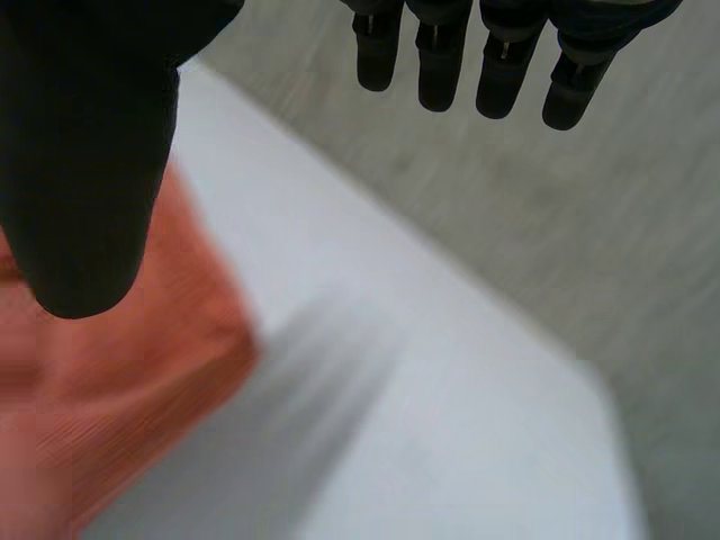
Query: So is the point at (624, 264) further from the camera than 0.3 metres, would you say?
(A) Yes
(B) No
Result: A
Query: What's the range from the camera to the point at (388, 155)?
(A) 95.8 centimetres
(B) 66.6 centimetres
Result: B
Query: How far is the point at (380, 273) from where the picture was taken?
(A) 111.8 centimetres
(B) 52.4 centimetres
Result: B
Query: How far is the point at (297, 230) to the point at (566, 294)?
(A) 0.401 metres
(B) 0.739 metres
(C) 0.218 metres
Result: A
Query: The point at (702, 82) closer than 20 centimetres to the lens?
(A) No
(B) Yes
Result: A
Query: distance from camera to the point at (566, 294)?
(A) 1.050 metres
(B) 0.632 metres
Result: B
